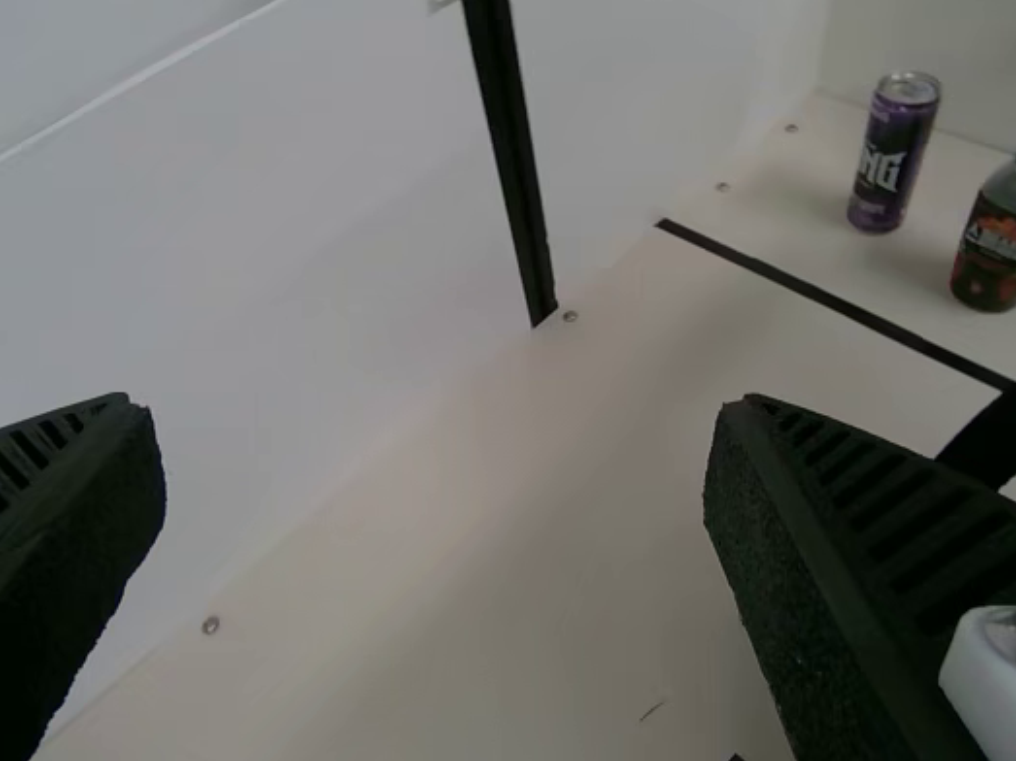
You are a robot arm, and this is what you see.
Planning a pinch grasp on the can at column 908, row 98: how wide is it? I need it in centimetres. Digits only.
5.4
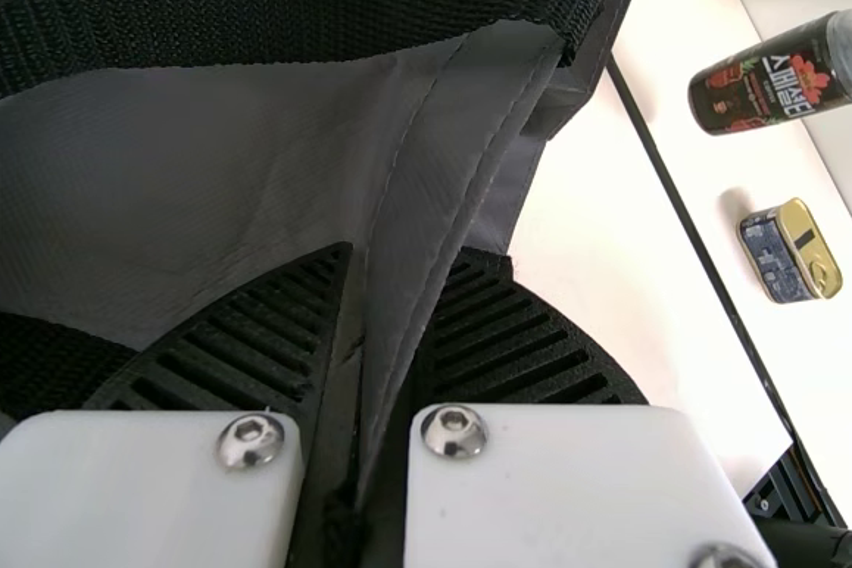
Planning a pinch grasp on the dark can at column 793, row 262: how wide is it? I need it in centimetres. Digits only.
7.1
